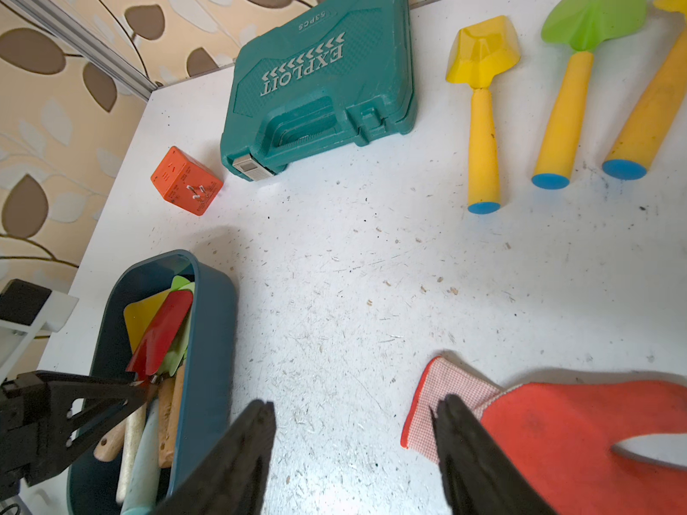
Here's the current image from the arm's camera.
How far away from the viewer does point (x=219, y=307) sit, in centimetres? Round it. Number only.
31
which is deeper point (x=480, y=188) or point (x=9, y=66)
point (x=9, y=66)
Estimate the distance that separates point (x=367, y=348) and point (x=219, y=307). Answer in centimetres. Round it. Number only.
17
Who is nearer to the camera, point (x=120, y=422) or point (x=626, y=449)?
point (x=626, y=449)
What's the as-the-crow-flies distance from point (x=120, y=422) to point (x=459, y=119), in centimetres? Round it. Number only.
44
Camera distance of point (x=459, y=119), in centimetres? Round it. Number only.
28
